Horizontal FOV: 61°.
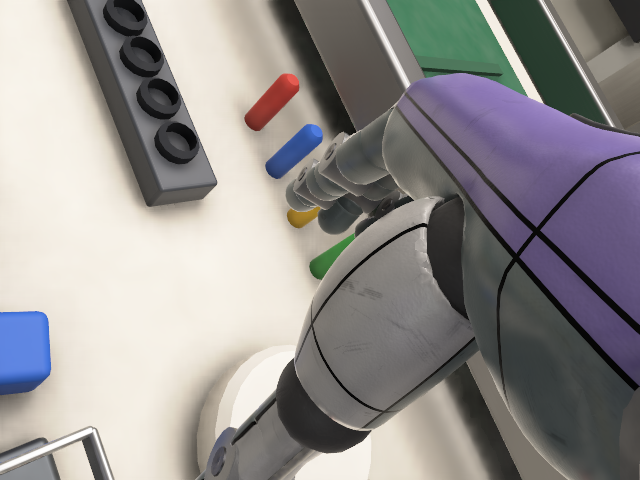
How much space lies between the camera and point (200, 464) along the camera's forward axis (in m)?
0.337

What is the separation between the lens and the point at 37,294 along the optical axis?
1.088 ft

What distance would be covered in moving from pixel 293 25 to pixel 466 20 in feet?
0.831

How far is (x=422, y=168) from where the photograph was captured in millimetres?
108

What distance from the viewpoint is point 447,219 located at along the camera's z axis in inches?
3.55

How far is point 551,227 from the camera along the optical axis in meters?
0.069

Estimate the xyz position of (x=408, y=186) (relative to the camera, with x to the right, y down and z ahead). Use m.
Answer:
(0.019, -0.012, 0.119)

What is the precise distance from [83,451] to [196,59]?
0.338 metres

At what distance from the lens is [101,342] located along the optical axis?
343mm

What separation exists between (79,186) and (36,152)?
34 mm

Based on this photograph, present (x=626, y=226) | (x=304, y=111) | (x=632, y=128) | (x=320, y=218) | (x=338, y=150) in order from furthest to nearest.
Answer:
(x=632, y=128)
(x=304, y=111)
(x=320, y=218)
(x=338, y=150)
(x=626, y=226)

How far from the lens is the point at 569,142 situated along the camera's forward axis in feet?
0.256

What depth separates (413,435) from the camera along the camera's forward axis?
1.541 ft

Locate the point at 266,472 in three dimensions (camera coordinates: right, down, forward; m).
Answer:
(-0.012, 0.053, 0.124)

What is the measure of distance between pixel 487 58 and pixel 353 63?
33.3 cm

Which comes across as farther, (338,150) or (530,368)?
(338,150)

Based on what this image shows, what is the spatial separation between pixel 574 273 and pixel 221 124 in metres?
0.446

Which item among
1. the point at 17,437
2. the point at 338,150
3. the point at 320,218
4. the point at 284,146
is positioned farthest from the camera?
the point at 284,146

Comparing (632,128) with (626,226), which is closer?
(626,226)

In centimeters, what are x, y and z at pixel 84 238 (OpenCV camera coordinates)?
(-15.6, -0.1, 36.4)

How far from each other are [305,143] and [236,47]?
15.2 centimetres

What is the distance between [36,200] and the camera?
35.5 centimetres

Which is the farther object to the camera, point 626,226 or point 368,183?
point 368,183
